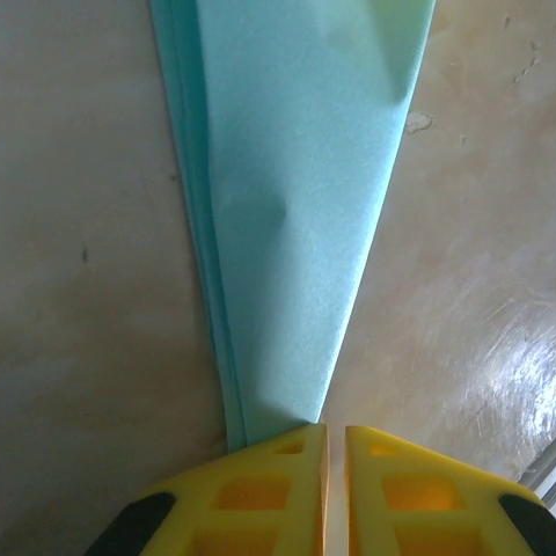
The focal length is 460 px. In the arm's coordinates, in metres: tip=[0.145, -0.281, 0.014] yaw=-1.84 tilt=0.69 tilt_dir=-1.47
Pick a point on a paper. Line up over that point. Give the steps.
Paper: pixel (289, 92)
Going straight down, the gripper lands at: (326, 441)
Gap right in the image ≈ -0.010 m
Gap up in the image ≈ 0.068 m
Image right, in the arm's axes = (cos(yaw), sin(yaw)) = (cos(-1.84), sin(-1.84)) = (-0.266, -0.964)
Image up, in the arm's axes = (-sin(yaw), cos(yaw)) = (0.964, -0.266)
Move = gap right · image right + gap up · image up = -0.010 · (-0.266, -0.964) + 0.068 · (0.964, -0.266) = (0.068, -0.008) m
New position = tip + move = (0.145, -0.281) + (0.068, -0.008) = (0.213, -0.289) m
Distance to move = √(0.068² + (-0.008)²) = 0.068 m
Lined up already (within 0.02 m)? 0.068 ≥ 0.02, so no
